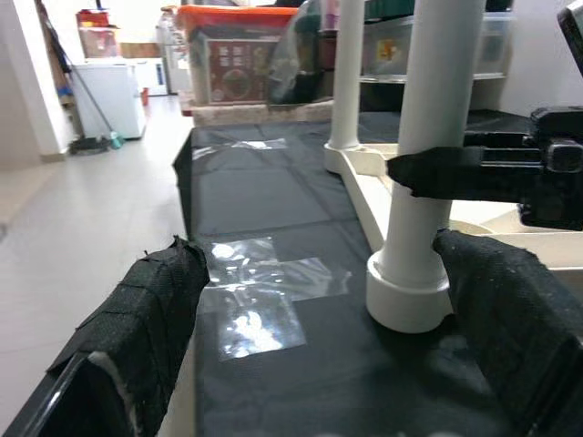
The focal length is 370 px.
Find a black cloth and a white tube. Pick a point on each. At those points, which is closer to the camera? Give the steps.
Black cloth: at (363, 378), depth ≈ 21.0 cm
White tube: at (351, 32), depth ≈ 49.7 cm
Comparison: 21.0 < 49.7
Answer: black cloth
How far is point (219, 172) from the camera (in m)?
0.543
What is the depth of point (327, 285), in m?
0.294
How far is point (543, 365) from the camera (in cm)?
6.3
